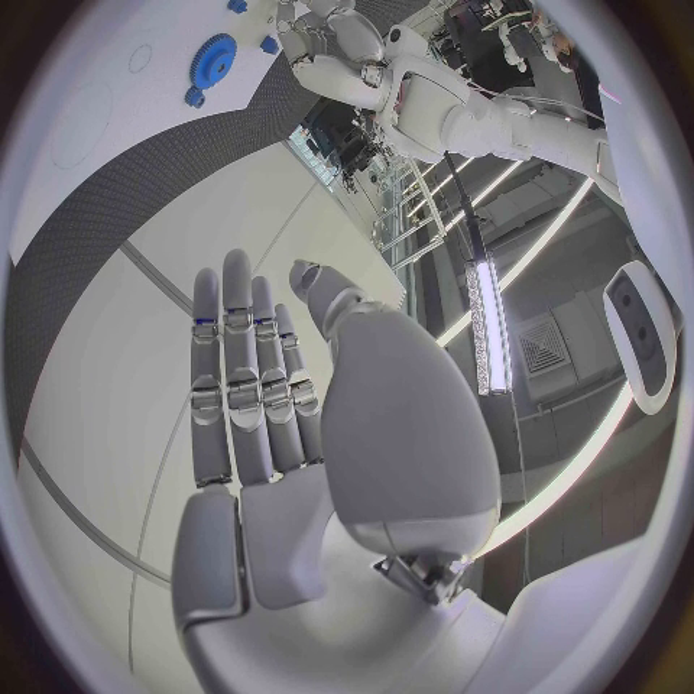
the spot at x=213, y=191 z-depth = 841 mm
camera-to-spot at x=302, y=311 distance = 1252 mm
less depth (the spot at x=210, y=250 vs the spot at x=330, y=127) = The spot at x=210, y=250
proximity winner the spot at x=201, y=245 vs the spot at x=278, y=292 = The spot at x=201, y=245
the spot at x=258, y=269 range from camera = 1094 mm
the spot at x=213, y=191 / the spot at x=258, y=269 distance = 472 mm
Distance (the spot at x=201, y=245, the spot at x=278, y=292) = 521 mm
